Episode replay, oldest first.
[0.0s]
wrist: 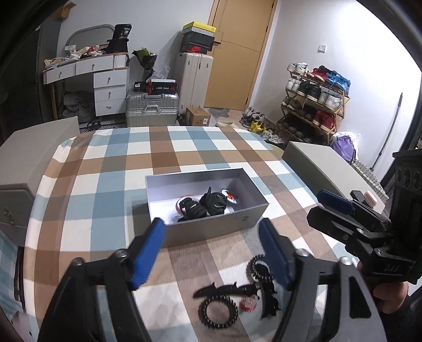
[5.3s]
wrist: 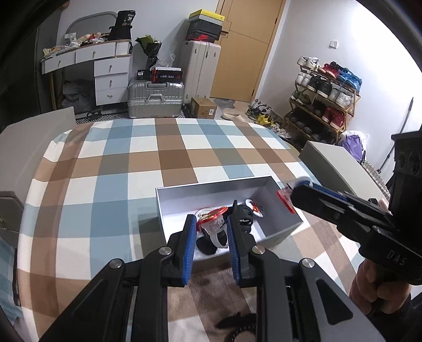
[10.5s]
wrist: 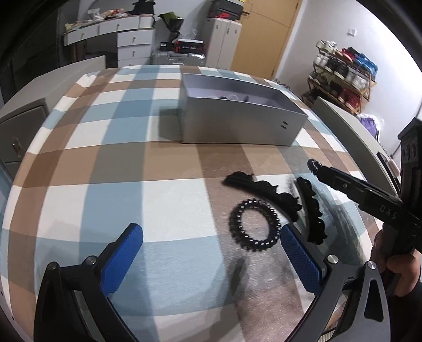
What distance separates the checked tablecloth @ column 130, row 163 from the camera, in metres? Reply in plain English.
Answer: From the viewpoint of this photo, the checked tablecloth @ column 130, row 163 is 0.169 metres away.
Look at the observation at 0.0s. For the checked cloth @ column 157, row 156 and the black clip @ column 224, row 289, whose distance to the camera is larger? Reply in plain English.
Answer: Between the checked cloth @ column 157, row 156 and the black clip @ column 224, row 289, the object deeper in the scene is the checked cloth.
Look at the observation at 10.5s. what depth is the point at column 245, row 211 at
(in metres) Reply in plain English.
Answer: From the lens, the point at column 245, row 211 is about 0.157 metres away.
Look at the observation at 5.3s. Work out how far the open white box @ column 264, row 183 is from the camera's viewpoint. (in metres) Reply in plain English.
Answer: The distance from the camera to the open white box @ column 264, row 183 is 0.266 metres.
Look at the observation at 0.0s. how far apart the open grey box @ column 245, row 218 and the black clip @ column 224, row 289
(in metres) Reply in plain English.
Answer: Straight-line distance, the open grey box @ column 245, row 218 to the black clip @ column 224, row 289: 0.114 metres.
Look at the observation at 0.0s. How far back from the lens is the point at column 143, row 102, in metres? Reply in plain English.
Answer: The point at column 143, row 102 appears at a camera distance of 1.231 metres.
